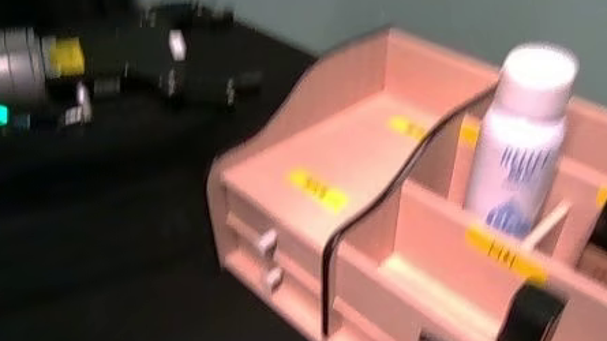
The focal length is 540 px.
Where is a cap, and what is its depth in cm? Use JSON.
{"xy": [539, 72], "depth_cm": 26.1}
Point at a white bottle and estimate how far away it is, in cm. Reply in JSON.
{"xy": [523, 123], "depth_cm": 27.0}
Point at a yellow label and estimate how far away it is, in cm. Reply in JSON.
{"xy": [332, 198], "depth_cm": 35.1}
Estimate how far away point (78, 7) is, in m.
0.93
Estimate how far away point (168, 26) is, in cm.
41.1
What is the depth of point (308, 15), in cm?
70.8
